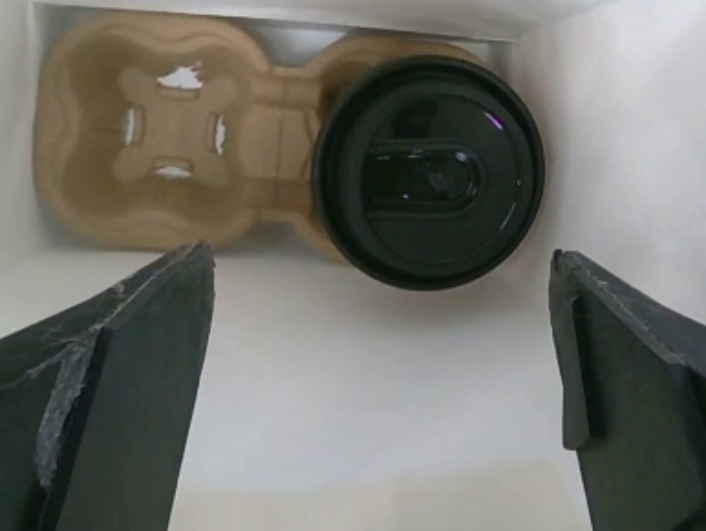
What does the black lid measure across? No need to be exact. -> Around 85 mm across.
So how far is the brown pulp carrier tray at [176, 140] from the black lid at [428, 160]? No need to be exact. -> Straight line: 162 mm.
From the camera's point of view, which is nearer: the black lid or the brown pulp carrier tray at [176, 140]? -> It looks like the black lid is nearer.
